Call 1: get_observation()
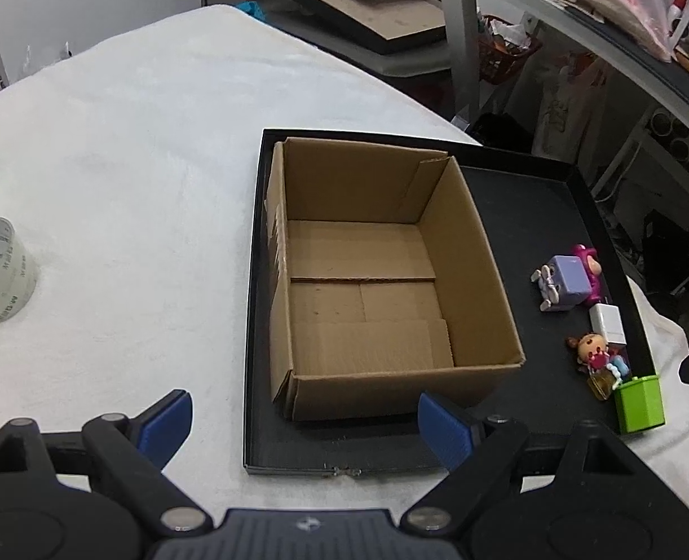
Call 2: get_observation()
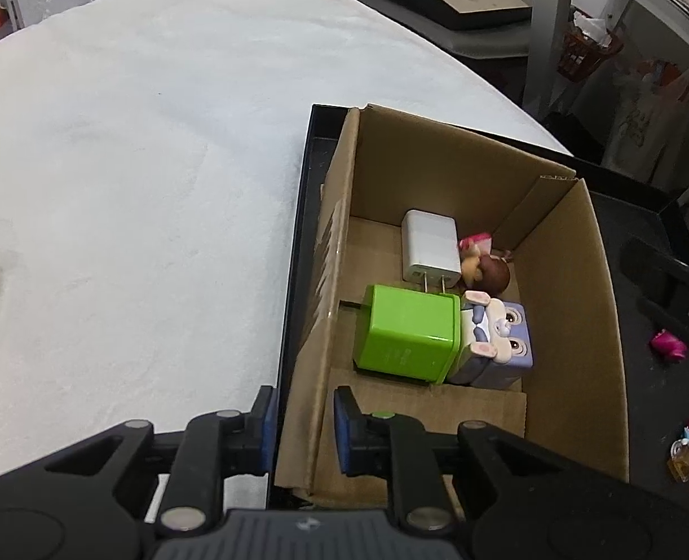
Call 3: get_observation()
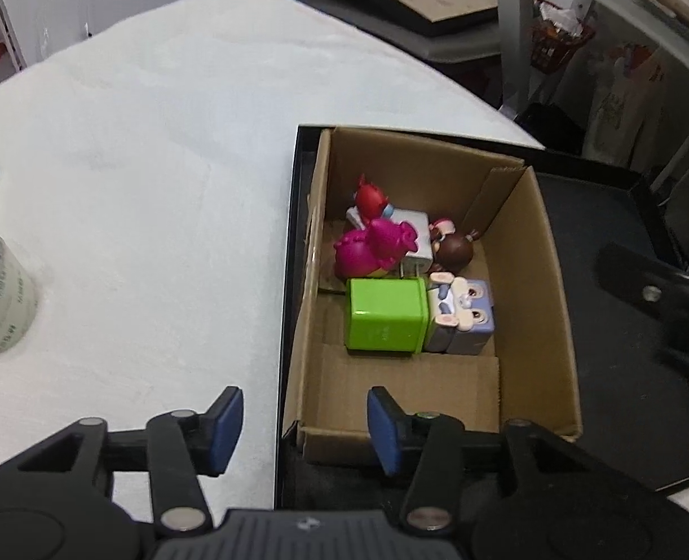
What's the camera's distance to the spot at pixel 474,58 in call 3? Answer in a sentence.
The photo places the spot at pixel 474,58 in call 3 at a depth of 62.6 centimeters.
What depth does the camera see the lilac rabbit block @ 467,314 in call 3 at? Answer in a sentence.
The lilac rabbit block @ 467,314 in call 3 has a depth from the camera of 27.1 centimeters.
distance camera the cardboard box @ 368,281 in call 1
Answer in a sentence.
The range from the camera to the cardboard box @ 368,281 in call 1 is 36.9 centimeters.
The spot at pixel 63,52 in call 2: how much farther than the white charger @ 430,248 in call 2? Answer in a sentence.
From the viewpoint, the spot at pixel 63,52 in call 2 is farther than the white charger @ 430,248 in call 2 by approximately 10.5 centimeters.
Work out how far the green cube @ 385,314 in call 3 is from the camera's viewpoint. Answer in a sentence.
The range from the camera to the green cube @ 385,314 in call 3 is 26.0 centimeters.
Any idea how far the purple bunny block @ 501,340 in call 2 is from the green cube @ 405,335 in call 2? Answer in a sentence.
The straight-line distance between the purple bunny block @ 501,340 in call 2 and the green cube @ 405,335 in call 2 is 6.0 centimeters.
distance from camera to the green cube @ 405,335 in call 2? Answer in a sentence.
The green cube @ 405,335 in call 2 appears at a camera distance of 20.9 centimeters.
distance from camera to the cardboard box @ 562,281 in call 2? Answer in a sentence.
As far as I can tell, the cardboard box @ 562,281 in call 2 is 23.7 centimeters from the camera.
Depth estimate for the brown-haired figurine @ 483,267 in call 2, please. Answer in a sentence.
Along the camera's viewing axis, the brown-haired figurine @ 483,267 in call 2 is 26.0 centimeters out.
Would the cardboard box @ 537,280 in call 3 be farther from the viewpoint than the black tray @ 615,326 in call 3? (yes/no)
no
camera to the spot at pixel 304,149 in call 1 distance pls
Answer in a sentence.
The distance from the camera to the spot at pixel 304,149 in call 1 comes out to 34.5 centimeters.
